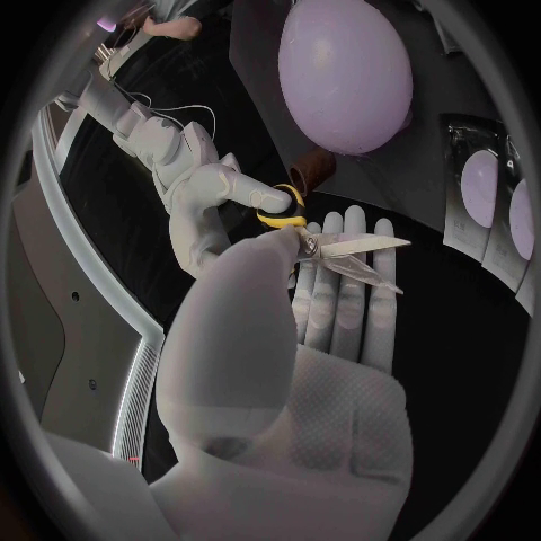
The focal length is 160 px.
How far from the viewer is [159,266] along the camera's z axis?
1.179 m

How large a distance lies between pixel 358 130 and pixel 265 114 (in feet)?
1.979

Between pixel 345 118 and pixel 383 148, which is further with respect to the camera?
pixel 383 148

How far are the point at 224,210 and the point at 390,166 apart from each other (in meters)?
1.178

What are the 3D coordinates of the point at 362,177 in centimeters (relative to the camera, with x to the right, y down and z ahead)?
(21.0, -17.4, 29.2)

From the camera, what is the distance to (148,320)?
1.268 m

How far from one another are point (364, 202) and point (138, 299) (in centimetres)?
190.5

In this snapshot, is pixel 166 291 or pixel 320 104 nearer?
pixel 320 104

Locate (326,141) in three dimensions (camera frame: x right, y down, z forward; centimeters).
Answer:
(6.5, -12.4, 15.1)

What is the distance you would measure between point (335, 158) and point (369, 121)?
27.6 centimetres

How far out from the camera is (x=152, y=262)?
3.749ft

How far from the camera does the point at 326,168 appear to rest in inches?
13.85

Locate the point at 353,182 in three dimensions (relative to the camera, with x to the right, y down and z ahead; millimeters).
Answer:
(207, -181, 330)

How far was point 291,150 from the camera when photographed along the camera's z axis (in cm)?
53.7

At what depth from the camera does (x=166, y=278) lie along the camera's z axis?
1244mm

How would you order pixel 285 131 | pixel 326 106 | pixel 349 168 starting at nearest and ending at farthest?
pixel 326 106 → pixel 349 168 → pixel 285 131

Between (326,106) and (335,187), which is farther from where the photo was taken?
(335,187)

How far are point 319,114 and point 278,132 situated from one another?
0.522 metres

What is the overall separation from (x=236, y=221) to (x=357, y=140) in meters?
1.217

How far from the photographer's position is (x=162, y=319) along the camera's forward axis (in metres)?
1.411

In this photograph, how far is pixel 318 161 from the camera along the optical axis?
0.342 m

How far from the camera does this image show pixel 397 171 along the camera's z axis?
0.193 meters

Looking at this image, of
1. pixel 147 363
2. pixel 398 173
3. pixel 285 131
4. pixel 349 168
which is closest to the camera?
pixel 398 173
